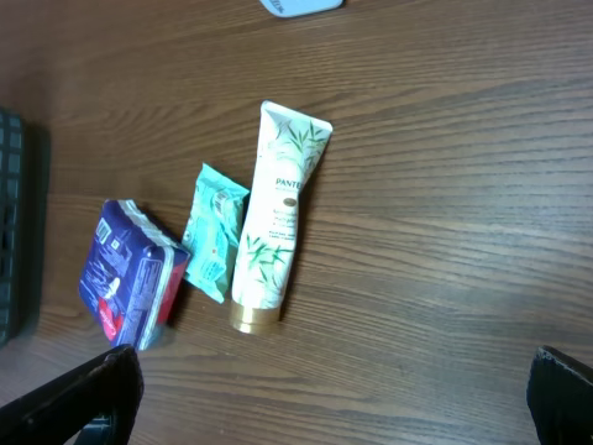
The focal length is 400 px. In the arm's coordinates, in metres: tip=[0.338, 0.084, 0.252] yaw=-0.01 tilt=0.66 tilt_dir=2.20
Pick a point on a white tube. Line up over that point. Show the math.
White tube: at (293, 134)
Spot straight below the gripper: (467, 288)
Offset right in the picture: about -0.143 m
Offset up in the picture: about 0.138 m
Picture right, in the arm's axes = (cos(yaw), sin(yaw)) = (cos(-0.01), sin(-0.01)) = (1.000, -0.010)
Picture up, in the arm's axes = (-sin(yaw), cos(yaw)) = (0.010, 1.000)
Move = offset right * picture right + offset up * picture up = -0.143 * (1.000, -0.010) + 0.138 * (0.010, 1.000) = (-0.142, 0.139) m
Goal = tip + move = (0.338, 0.084) + (-0.142, 0.139) = (0.196, 0.223) m
Distance to move = sqrt((-0.142)^2 + 0.139^2) = 0.199 m
Lined up before moving (within 0.02 m)? 0.199 >= 0.02, so no
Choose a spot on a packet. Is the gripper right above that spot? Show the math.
Packet: at (210, 239)
Spot straight below the gripper: (467, 288)
Offset right in the picture: about -0.256 m
Offset up in the picture: about 0.043 m
Picture right, in the arm's axes = (cos(yaw), sin(yaw)) = (cos(-0.01), sin(-0.01)) = (1.000, -0.010)
Picture up, in the arm's axes = (-sin(yaw), cos(yaw)) = (0.010, 1.000)
Move = offset right * picture right + offset up * picture up = -0.256 * (1.000, -0.010) + 0.043 * (0.010, 1.000) = (-0.256, 0.046) m
Goal = tip + move = (0.338, 0.084) + (-0.256, 0.046) = (0.082, 0.130) m
Distance to move = sqrt((-0.256)^2 + 0.046^2) = 0.260 m
Lined up (within 0.02 m)? 0.260 >= 0.02, so no
